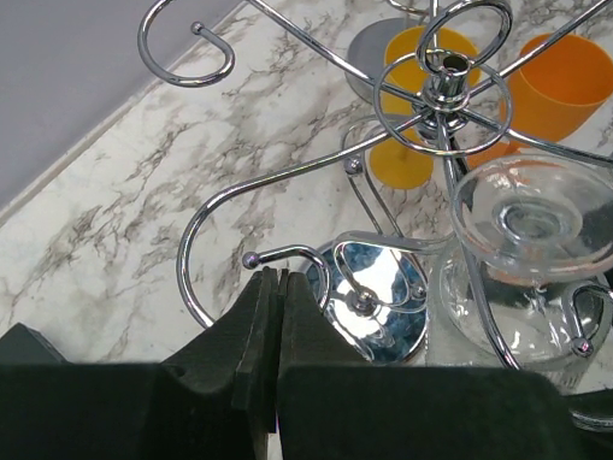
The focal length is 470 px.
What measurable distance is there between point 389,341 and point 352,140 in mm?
244

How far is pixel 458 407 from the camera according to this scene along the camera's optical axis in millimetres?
32

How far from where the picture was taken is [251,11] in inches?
26.07

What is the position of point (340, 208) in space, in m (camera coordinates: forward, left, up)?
(0.532, -0.038, 0.024)

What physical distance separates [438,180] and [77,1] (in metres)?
0.433

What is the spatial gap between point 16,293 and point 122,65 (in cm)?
29.1

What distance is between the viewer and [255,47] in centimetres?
63.4

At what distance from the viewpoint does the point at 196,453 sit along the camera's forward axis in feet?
0.177

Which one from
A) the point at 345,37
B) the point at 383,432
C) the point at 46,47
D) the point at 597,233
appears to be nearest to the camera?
the point at 383,432

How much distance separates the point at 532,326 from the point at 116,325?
16.52 inches

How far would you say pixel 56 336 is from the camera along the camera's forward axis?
474 millimetres

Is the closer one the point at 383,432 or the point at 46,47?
the point at 383,432

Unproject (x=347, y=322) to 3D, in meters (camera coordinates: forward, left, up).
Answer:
(0.470, -0.040, -0.091)

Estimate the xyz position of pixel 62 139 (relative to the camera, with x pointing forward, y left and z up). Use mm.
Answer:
(558, 293, 109)

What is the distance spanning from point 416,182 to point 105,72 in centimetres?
39.0

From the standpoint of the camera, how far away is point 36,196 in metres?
0.541

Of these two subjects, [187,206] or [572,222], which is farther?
[187,206]

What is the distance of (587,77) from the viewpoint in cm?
42.4

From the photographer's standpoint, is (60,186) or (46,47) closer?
(46,47)

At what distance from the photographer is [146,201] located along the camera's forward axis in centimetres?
53.7

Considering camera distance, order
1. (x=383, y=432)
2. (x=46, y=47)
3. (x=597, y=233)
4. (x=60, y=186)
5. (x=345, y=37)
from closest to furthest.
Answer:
1. (x=383, y=432)
2. (x=597, y=233)
3. (x=46, y=47)
4. (x=60, y=186)
5. (x=345, y=37)

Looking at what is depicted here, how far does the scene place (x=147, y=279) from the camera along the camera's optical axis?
0.499 m

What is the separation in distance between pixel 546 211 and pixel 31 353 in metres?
0.439
